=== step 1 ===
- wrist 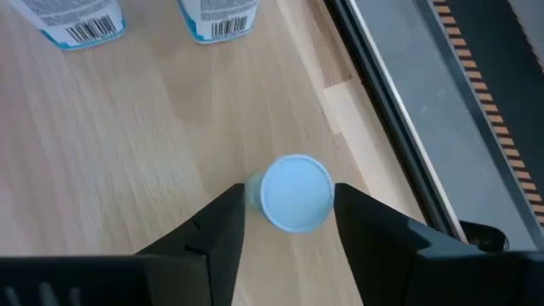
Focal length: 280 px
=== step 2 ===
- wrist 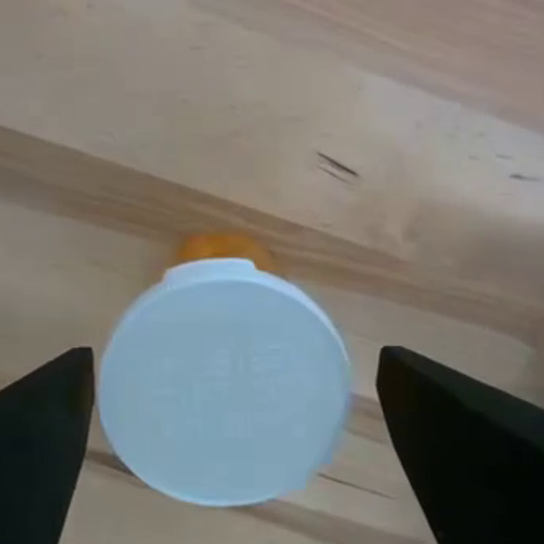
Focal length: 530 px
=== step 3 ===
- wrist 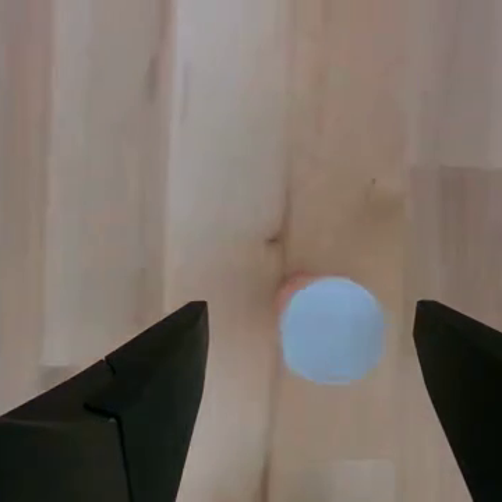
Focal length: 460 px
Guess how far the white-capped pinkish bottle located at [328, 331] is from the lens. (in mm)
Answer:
112mm
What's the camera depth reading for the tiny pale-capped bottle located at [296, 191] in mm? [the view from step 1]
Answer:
98mm
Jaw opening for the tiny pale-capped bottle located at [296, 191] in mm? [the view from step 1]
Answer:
27mm
